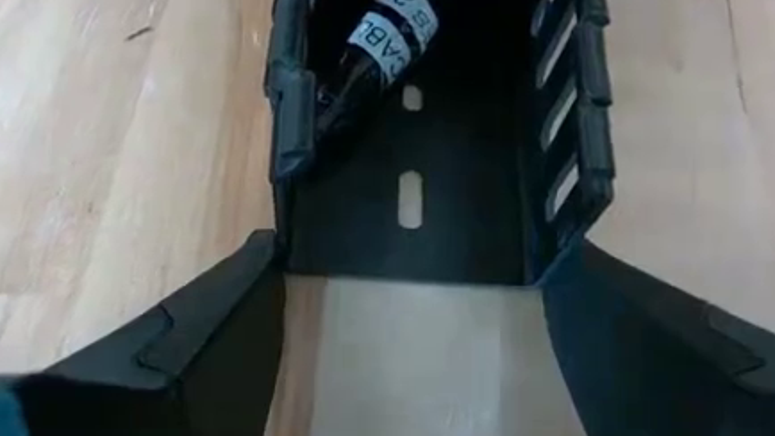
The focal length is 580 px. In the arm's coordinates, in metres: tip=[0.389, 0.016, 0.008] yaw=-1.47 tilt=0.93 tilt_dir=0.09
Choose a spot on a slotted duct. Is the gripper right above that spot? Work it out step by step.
Slotted duct: pixel (427, 65)
Spot straight below the gripper: (415, 256)
Error right in the picture ≈ 0.003 m
Error up in the picture ≈ 0.043 m
Picture right, in the arm's axes = (cos(yaw), sin(yaw)) = (cos(-1.47), sin(-1.47)) = (0.101, -0.995)
Picture up, in the arm's axes = (-sin(yaw), cos(yaw)) = (0.995, 0.101)
Move = error right × picture right + error up × picture up = 0.003 × (0.101, -0.995) + 0.043 × (0.995, 0.101) = (0.043, 0.001) m
Target = tip + move = (0.389, 0.016) + (0.043, 0.001) = (0.432, 0.017) m
Length of the move = √(0.043² + 0.001²) = 0.043 m
Lined up (within 0.02 m)? 0.043 ≥ 0.02, so no
